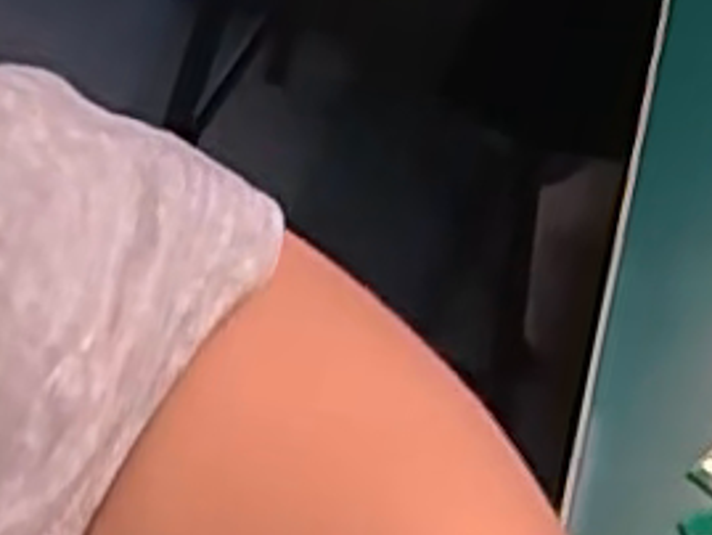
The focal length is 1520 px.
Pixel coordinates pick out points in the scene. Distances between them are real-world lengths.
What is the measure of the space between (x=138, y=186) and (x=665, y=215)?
49.8 centimetres

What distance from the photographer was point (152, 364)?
23.7 cm

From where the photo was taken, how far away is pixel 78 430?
224 mm

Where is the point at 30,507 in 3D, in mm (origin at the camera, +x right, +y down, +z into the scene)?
(-48, 35, 225)

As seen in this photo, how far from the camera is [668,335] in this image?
713 millimetres

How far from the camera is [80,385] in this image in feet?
0.739

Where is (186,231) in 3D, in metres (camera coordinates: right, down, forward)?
(-0.028, -0.006, 0.248)

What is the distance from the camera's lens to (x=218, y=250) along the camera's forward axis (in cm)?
25.0

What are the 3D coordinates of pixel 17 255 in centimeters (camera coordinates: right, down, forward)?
(-4.9, -0.2, 22.0)

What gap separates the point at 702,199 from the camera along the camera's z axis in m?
0.703

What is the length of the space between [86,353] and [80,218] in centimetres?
2.1

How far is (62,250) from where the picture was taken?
226 mm

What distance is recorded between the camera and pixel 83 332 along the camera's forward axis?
0.227 m

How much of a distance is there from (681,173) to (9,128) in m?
0.519

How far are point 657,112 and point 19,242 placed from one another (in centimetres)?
49.6

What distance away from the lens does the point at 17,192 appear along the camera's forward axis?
0.732ft
